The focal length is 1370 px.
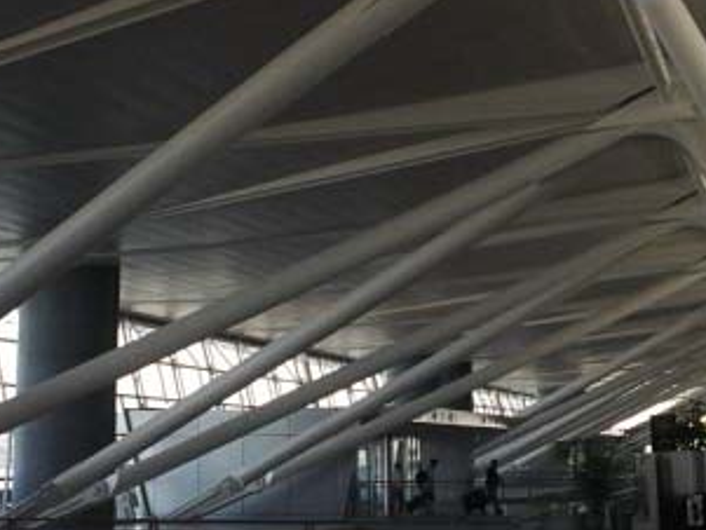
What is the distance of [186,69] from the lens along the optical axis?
17315 mm

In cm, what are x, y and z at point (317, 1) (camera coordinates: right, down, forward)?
(-39, -292, 1505)

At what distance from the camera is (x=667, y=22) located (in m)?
13.1

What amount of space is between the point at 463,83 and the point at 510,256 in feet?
54.4

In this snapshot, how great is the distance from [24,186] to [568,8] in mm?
11293

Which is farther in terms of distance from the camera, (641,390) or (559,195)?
(641,390)

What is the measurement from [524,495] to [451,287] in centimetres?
827

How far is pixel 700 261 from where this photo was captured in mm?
37560

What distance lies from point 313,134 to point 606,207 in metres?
10.5

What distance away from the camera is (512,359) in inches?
1294

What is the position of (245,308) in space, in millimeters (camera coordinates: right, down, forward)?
(-1471, 589, 18993)

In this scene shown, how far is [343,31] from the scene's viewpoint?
12.2 m

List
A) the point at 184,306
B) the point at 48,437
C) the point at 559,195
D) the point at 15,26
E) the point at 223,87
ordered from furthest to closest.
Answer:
1. the point at 184,306
2. the point at 48,437
3. the point at 559,195
4. the point at 223,87
5. the point at 15,26

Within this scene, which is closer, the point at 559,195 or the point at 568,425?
the point at 559,195

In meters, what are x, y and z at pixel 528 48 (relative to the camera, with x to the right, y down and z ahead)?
(2.28, -2.82, 17.55)

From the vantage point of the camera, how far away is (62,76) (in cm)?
1746

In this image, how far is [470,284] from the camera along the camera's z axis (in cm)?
3958

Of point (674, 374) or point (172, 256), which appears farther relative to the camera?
point (674, 374)

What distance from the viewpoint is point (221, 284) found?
36510 millimetres

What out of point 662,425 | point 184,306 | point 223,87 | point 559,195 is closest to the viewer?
point 223,87

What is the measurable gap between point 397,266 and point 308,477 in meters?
15.0

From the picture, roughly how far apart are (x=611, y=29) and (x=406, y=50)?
8.72 ft

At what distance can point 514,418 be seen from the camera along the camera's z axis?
2135 inches
